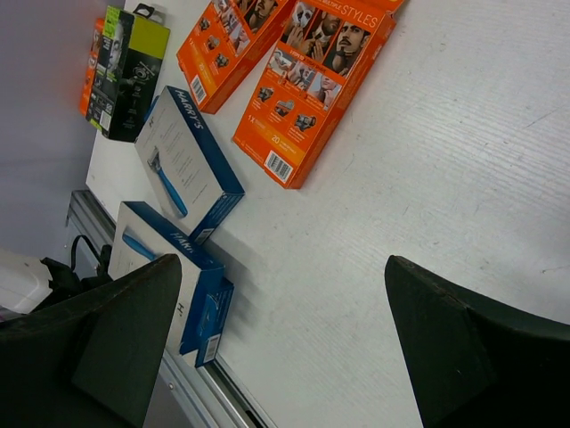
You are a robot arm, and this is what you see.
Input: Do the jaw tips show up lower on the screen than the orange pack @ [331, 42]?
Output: yes
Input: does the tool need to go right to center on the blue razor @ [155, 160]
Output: no
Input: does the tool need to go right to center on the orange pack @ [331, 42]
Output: yes
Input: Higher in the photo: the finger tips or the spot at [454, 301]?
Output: the finger tips
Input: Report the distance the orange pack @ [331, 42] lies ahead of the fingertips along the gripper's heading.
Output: ~23.0 cm
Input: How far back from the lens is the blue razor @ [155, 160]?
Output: ~47.6 cm
